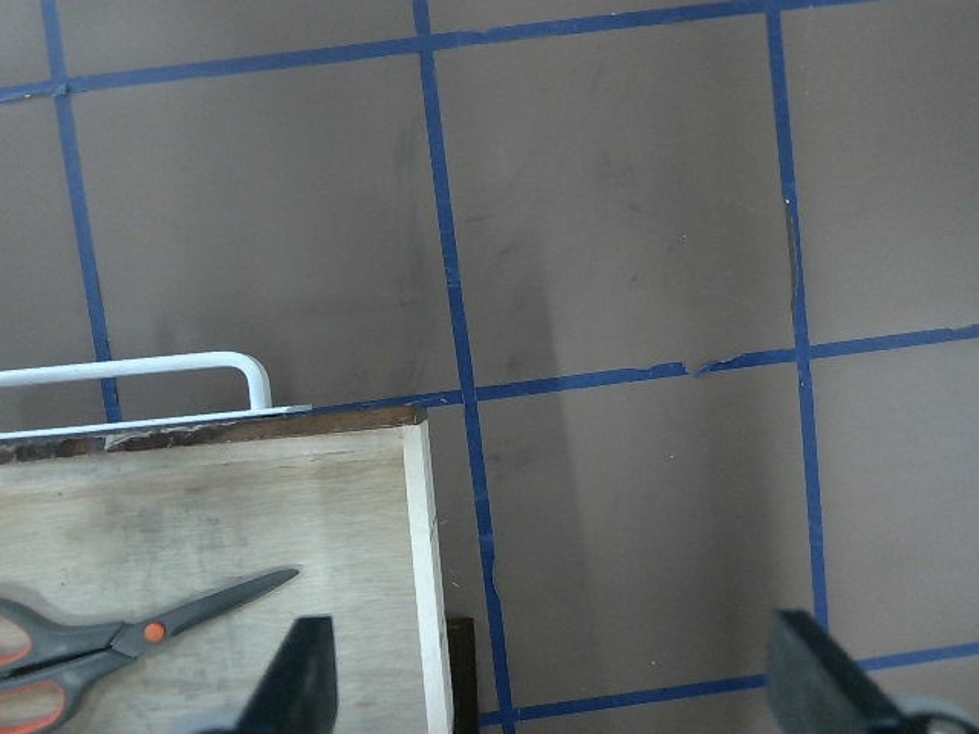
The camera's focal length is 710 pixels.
Measured from the fingertips in the gripper frame, the scissors at pixel x=63, y=661 lies 235 millimeters left, 113 millimeters down and 196 millimeters forward.
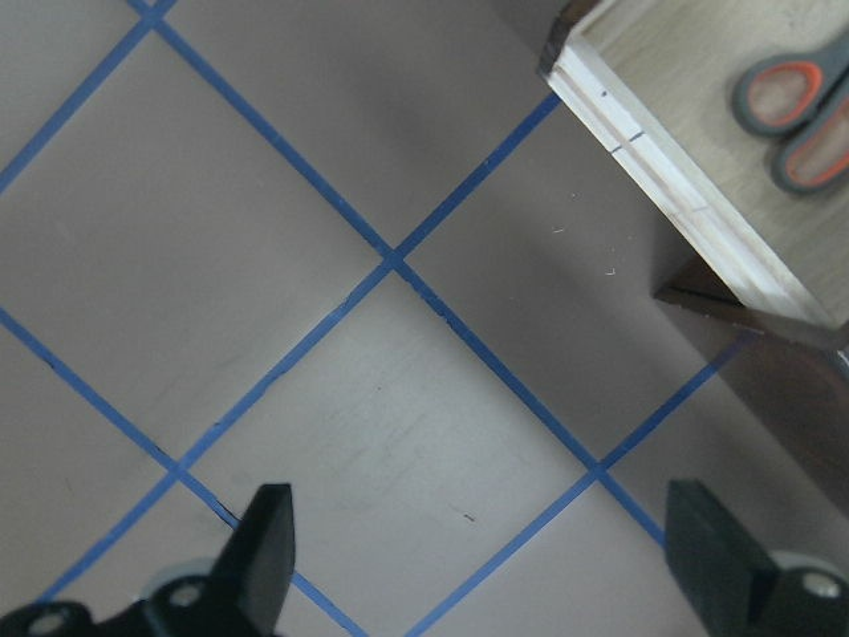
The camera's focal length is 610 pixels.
Measured from the fingertips in the gripper frame, the scissors at pixel x=793, y=93 lies 188 millimeters right, 163 millimeters up and 191 millimeters forward.
